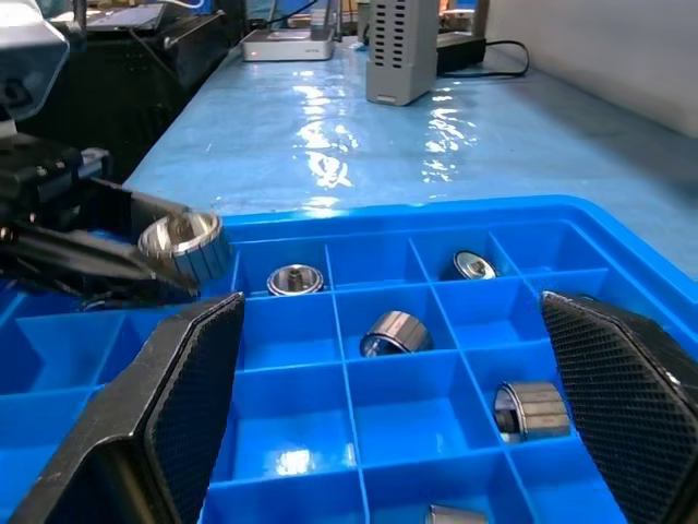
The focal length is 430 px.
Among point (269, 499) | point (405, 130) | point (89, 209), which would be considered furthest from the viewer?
point (405, 130)

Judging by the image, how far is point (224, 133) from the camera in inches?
22.18

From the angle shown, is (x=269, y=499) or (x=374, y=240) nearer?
(x=269, y=499)

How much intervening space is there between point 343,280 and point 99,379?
0.143m

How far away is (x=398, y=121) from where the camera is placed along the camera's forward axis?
59.3 cm

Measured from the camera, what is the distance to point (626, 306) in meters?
0.226

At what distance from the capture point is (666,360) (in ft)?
0.224

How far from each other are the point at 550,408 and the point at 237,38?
120.4 centimetres

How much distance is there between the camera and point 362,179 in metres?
0.440

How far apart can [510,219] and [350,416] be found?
0.541ft

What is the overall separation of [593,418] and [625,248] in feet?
0.618

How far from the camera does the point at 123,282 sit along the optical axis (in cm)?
15.3

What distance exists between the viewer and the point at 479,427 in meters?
0.176

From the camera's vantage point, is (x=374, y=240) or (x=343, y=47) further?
(x=343, y=47)

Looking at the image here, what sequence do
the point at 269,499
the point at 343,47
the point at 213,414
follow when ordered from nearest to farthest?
1. the point at 213,414
2. the point at 269,499
3. the point at 343,47

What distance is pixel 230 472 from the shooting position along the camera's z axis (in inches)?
7.06

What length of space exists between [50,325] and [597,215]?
0.305m

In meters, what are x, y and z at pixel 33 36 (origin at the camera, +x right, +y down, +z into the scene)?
(-0.108, -0.080, 0.150)

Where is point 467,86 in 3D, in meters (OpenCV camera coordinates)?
(0.222, -0.314, 0.756)

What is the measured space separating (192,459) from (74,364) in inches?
7.24

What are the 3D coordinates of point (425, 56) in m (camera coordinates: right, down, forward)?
(0.130, -0.321, 0.659)

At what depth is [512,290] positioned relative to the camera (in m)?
0.236

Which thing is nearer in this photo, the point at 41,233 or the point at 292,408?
the point at 41,233
